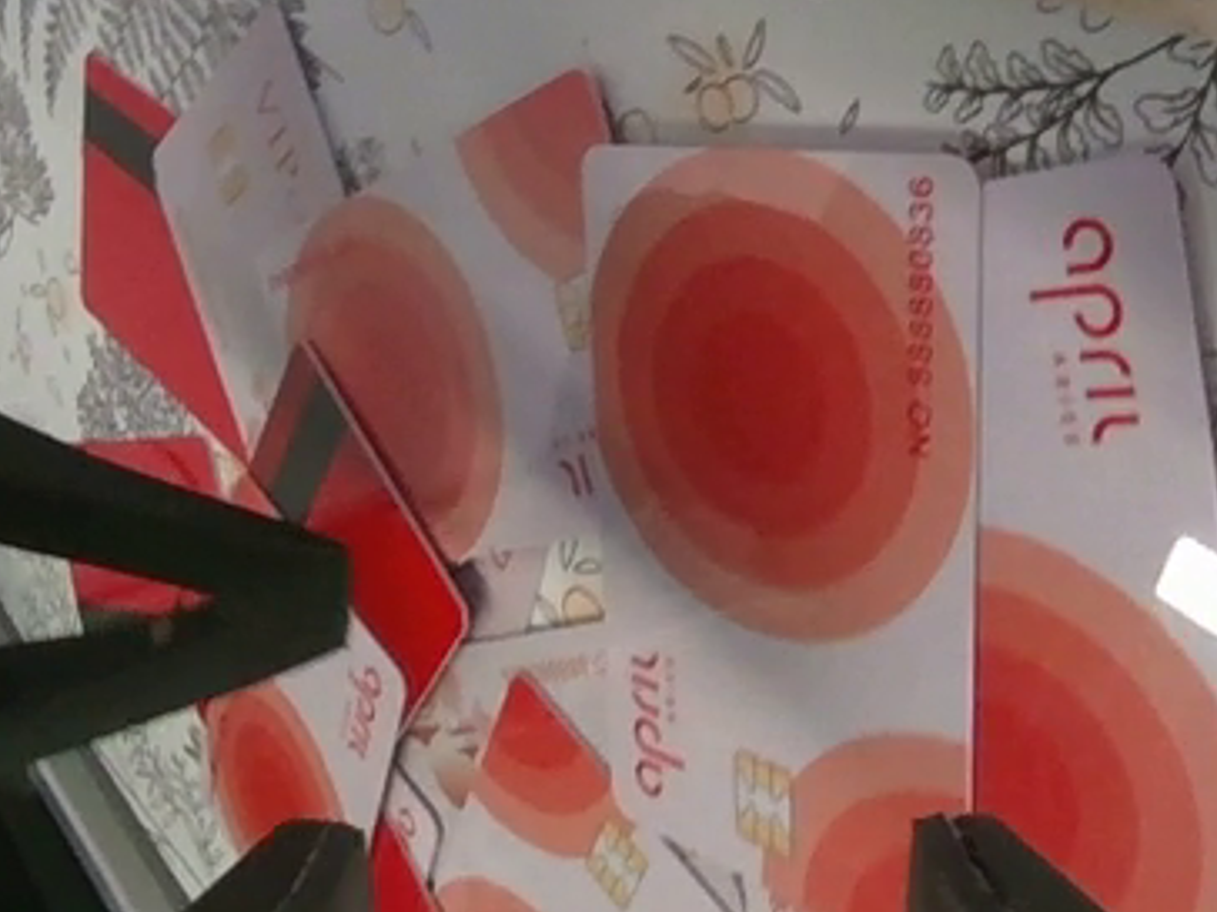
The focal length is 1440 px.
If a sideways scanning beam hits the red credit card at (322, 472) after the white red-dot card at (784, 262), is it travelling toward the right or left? Left
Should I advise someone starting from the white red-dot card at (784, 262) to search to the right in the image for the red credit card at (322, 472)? No
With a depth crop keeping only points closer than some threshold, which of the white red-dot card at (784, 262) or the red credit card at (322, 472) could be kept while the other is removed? The white red-dot card
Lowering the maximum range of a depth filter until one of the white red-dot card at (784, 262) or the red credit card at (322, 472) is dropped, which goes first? The red credit card
